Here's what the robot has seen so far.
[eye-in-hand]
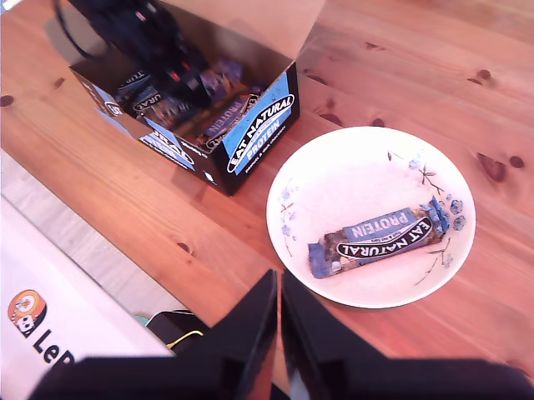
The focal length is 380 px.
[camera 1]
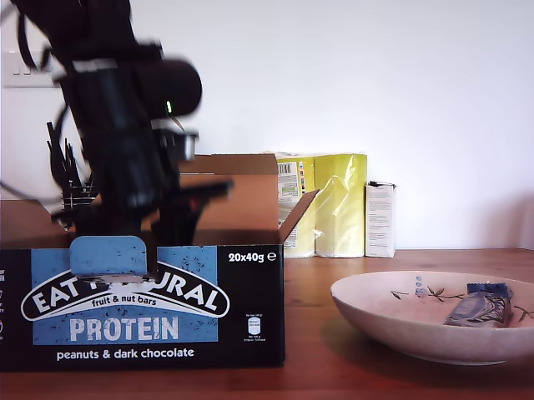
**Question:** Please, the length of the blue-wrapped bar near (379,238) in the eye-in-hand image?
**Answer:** ~13.5 cm

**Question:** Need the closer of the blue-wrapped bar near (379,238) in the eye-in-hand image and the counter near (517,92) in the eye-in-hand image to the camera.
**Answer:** the blue-wrapped bar

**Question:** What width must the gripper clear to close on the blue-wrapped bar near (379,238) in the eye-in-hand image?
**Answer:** ~3.9 cm

